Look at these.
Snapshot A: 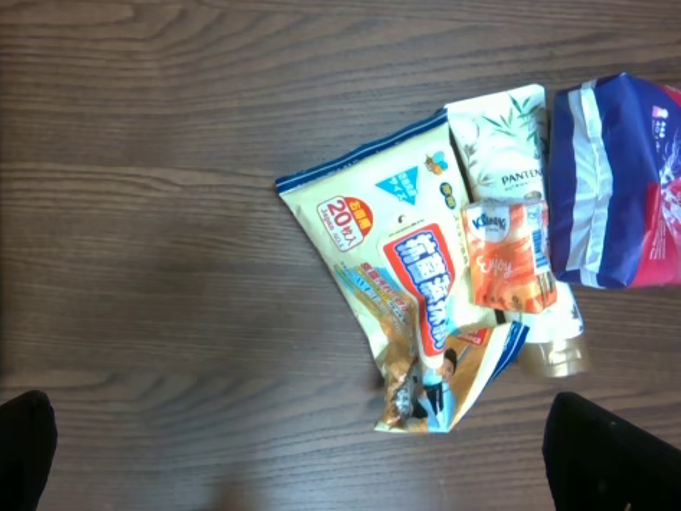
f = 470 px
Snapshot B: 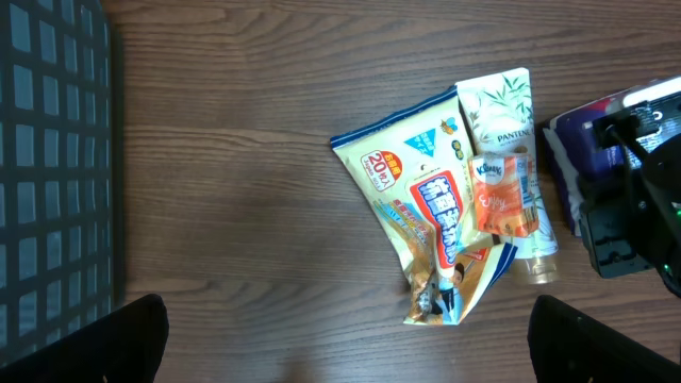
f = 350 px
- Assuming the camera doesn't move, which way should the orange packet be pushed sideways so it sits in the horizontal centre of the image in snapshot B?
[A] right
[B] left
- B
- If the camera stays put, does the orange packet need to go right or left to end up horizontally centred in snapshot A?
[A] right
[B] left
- B
